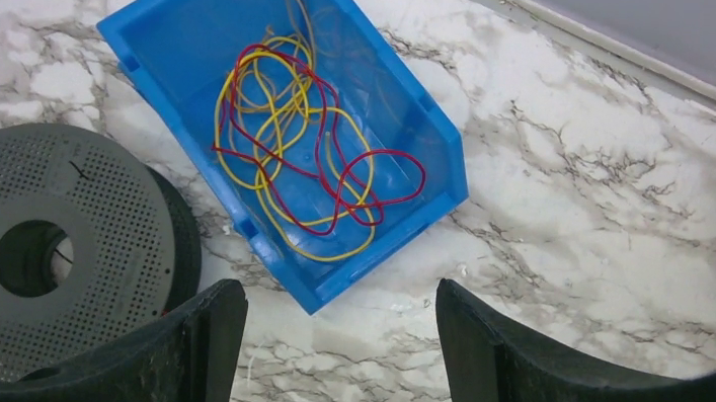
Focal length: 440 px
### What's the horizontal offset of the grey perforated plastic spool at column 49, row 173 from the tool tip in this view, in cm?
21.5 cm to the left

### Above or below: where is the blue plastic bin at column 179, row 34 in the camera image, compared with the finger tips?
above

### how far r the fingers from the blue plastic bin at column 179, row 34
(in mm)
~270 mm

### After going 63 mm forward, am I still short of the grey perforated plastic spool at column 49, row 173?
yes

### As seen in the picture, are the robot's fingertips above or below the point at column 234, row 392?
above

